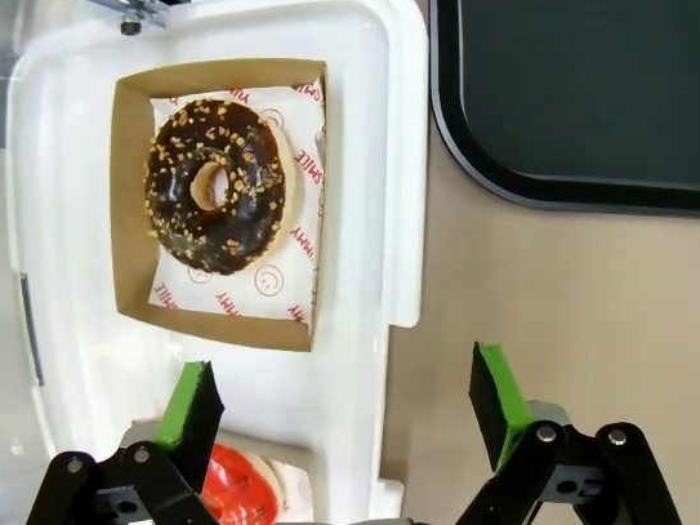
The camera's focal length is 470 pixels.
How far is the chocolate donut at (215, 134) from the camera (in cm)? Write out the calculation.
Physical size ≈ 8.8 cm
Opposite edges: (207, 270), (231, 102)
Size in pixels = √((231 - 207)² + (270 - 102)²) = 170 px
Distance = focal length × physical size / size in pixels = 470 × 8.8 / 170 = 24.3 cm
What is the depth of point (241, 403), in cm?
28.6
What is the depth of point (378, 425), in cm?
23.6
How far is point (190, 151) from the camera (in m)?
0.235
